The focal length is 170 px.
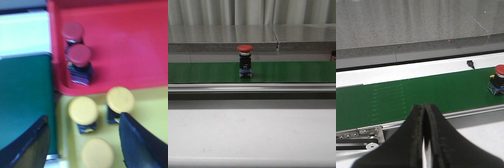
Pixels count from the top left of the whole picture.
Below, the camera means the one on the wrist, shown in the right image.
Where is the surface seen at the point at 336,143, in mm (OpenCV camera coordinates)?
(-175, 125, 372)

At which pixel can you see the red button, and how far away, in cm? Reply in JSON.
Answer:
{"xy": [499, 79], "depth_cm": 41.6}

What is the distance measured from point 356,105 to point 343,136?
8.2cm

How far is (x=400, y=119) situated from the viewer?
0.403 m

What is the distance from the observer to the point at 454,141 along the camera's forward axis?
0.073m

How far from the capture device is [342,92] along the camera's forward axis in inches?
18.88

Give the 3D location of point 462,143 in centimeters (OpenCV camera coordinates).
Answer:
(1.8, 2.5, 7.2)

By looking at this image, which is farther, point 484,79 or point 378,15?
point 378,15

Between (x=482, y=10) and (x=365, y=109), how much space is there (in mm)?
768

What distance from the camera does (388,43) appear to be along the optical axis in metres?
0.628

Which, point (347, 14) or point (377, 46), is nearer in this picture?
point (377, 46)

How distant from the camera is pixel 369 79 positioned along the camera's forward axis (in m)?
0.628

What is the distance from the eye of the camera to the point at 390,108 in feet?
1.415

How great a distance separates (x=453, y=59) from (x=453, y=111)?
0.336 m

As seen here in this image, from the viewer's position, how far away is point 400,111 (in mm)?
422

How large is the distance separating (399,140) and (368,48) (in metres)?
0.597

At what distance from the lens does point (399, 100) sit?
1.468ft
